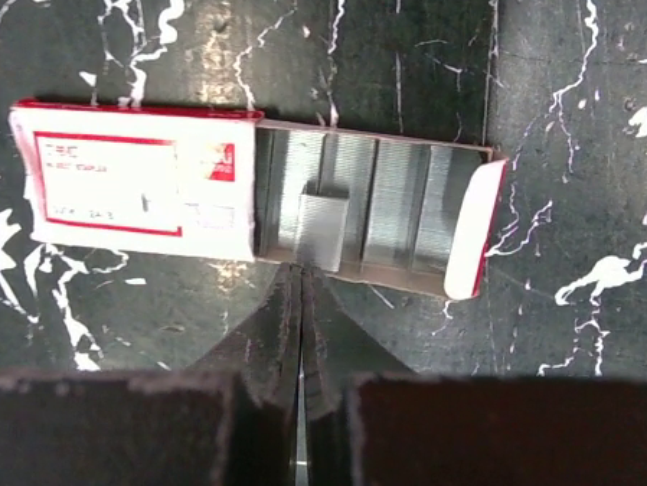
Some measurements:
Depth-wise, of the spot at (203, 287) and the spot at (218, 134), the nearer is the spot at (218, 134).
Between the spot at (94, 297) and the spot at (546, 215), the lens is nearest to the spot at (546, 215).
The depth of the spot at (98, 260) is 17.4cm.
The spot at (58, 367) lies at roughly 19.3cm from the camera.
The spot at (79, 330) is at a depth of 18.5cm.
